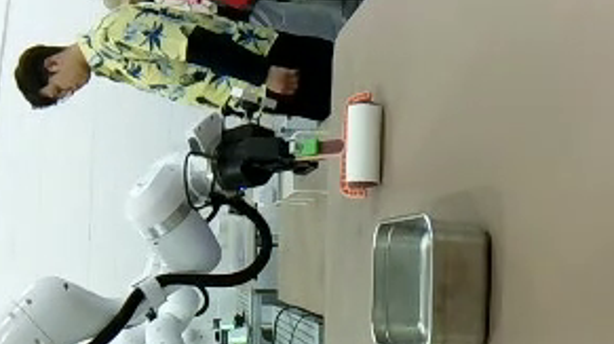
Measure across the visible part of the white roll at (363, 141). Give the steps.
Actual span ≈ 10.0 cm
Endpoints: (362, 183), (364, 104)
Apparent span = √((364 - 362)² + (183 - 104)²) = 79 px
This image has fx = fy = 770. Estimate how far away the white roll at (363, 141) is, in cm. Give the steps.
Distance = focal length · actual span / apparent span = 770 · 10.0 / 79 = 97.5 cm
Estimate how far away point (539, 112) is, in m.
0.565
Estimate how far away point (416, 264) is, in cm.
77.6
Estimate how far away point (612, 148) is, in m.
0.467
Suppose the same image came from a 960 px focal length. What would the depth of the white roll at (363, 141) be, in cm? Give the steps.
Distance = focal length · actual span / apparent span = 960 · 10.0 / 79 = 121.5 cm
